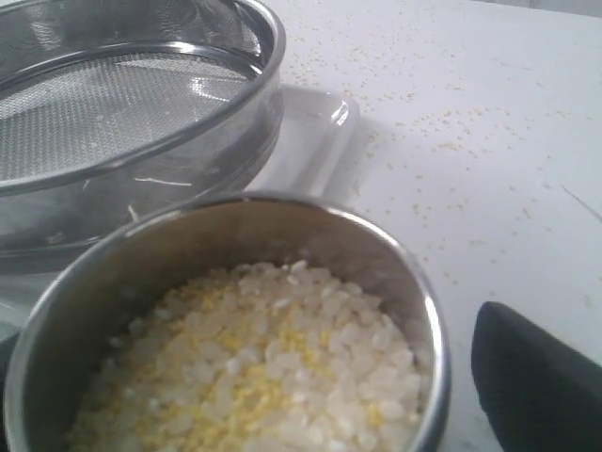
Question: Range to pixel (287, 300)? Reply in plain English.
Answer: Seen from the camera, pixel (287, 300) lies at a depth of 10.1 centimeters.

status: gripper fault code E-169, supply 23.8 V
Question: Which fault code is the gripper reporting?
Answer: The gripper is reporting fault code E-169.

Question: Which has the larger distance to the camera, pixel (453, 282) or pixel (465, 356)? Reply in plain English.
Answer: Measured from the camera, the farther of pixel (453, 282) and pixel (465, 356) is pixel (453, 282).

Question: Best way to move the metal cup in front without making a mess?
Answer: Grip it firmly by its sides and keep it level so nothing spills out.

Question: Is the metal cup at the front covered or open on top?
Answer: Open on top

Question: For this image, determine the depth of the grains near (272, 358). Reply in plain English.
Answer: The camera is separated from the grains near (272, 358) by 8.8 centimeters.

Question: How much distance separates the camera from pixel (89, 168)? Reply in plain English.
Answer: By my estimate, pixel (89, 168) is 16.1 centimeters from the camera.

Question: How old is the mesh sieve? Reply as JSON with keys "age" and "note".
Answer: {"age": null, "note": "can't tell the sieve's age from a photo"}

